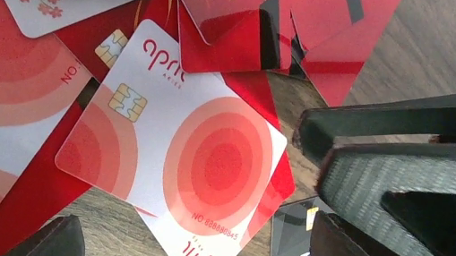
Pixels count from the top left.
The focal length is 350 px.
- With x increasing rightward, is the step dx from the white card at [41, 8] to the image centre positive?
= yes
- If you covered the right half of this photo with your hand, would most of the white card at [41, 8] still be visible?
= yes
